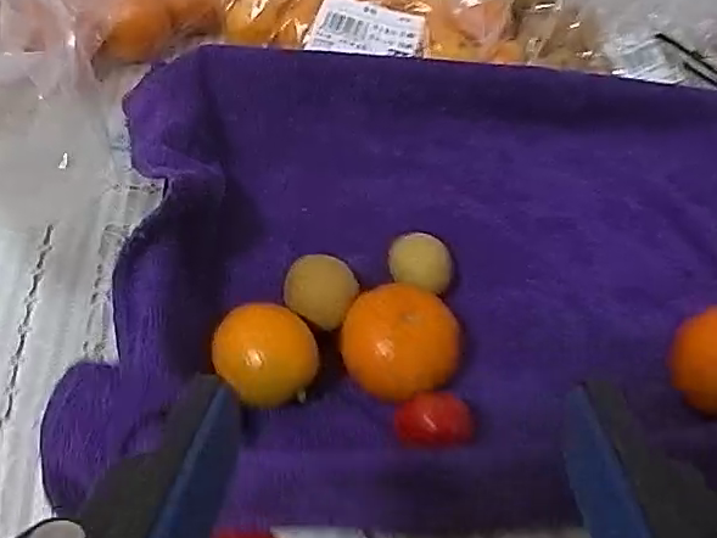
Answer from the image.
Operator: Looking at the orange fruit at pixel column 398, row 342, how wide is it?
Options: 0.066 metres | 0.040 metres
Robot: 0.040 metres
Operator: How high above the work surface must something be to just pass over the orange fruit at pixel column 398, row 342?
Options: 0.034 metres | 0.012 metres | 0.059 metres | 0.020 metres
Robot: 0.034 metres
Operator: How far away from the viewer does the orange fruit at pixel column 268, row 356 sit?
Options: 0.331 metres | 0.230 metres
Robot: 0.230 metres
